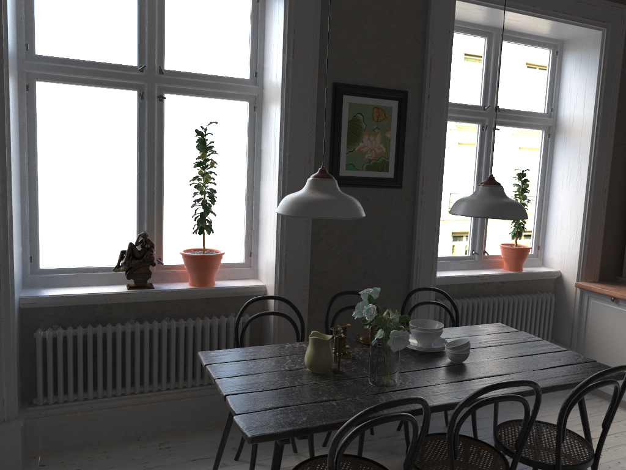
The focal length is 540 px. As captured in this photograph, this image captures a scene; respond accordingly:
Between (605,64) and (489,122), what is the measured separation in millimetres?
950

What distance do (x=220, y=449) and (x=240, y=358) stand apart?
47 centimetres

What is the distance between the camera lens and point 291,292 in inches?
128

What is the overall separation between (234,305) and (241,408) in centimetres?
136

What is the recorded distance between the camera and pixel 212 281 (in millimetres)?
3290

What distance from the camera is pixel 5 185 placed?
2.58 metres

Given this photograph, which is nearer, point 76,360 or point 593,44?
point 76,360

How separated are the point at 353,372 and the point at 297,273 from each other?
0.93 metres

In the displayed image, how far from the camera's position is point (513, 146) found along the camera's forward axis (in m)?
8.90

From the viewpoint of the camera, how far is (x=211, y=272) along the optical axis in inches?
128

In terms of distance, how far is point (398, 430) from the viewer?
3.47 metres

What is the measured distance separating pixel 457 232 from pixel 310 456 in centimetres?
634

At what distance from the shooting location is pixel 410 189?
355 cm

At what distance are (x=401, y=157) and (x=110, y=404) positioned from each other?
7.48 feet

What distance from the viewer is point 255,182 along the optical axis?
3492mm

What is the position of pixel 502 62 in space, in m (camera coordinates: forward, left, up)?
(8.58, -2.63, 2.73)

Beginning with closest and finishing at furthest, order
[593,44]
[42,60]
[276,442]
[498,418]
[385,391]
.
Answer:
[276,442], [385,391], [42,60], [498,418], [593,44]

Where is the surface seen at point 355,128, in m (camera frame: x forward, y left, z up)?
(3.32, -0.12, 0.65)

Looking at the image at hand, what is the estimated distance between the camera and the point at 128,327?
3.03 meters

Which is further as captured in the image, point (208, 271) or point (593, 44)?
point (593, 44)

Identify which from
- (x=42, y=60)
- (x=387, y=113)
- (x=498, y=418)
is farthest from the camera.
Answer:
(x=498, y=418)

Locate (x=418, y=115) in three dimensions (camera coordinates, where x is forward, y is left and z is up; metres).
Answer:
(3.50, -0.53, 0.77)

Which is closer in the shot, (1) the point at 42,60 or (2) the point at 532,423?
(2) the point at 532,423
